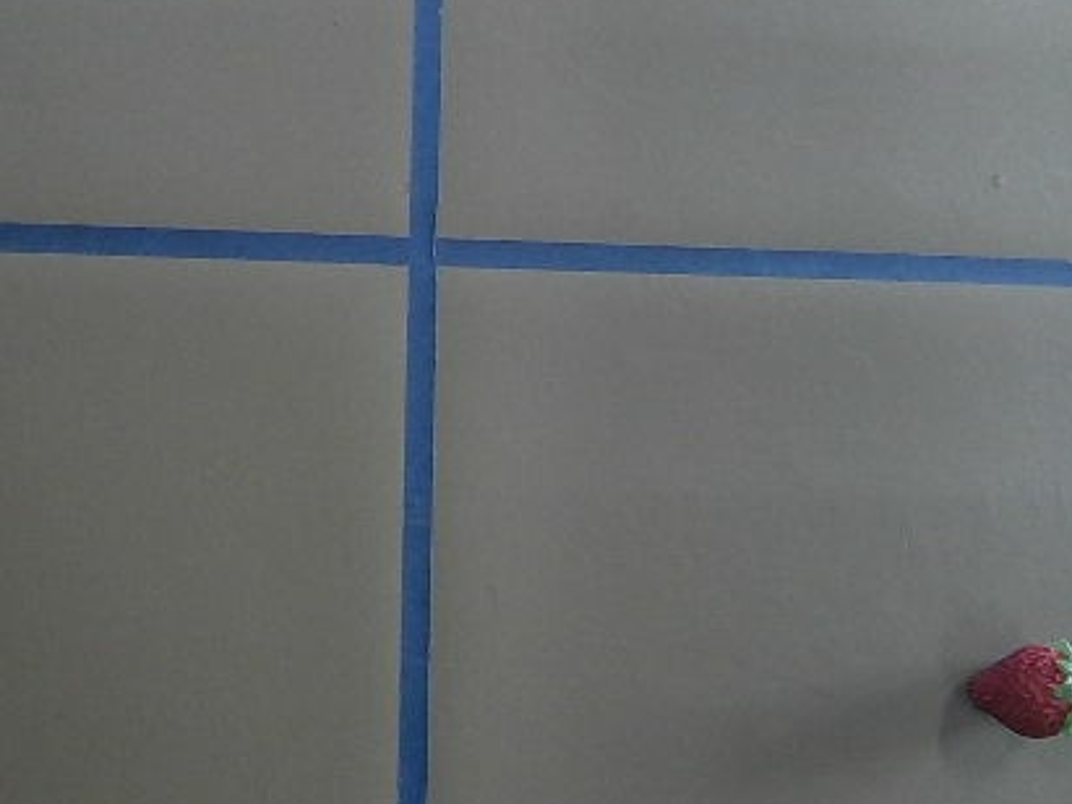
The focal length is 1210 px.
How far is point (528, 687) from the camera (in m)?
0.418
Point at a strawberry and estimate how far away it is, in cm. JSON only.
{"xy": [1031, 690], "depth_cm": 40.6}
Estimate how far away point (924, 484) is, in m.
0.433
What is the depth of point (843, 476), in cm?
43.1
